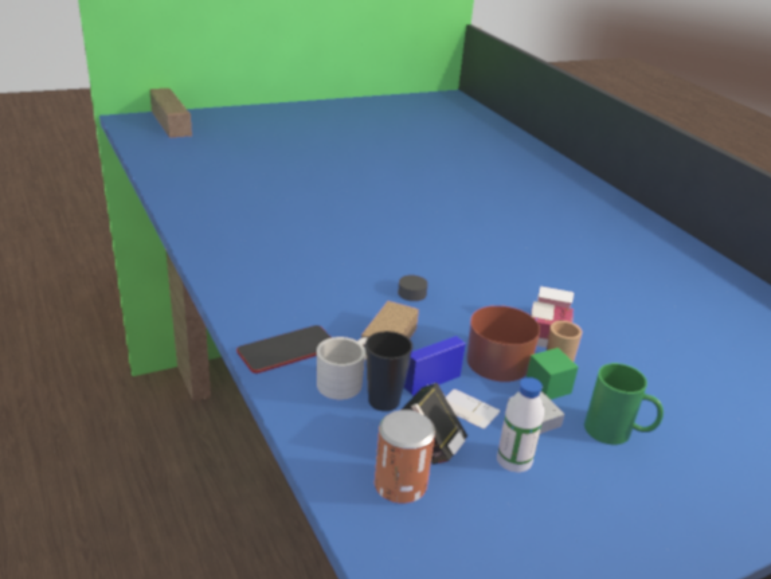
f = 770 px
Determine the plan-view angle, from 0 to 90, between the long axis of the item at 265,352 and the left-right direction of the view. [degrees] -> 32°
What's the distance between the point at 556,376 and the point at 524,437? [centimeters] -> 18.9cm
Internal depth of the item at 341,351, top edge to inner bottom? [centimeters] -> 6.4cm
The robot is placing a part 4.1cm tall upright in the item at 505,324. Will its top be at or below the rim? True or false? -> True
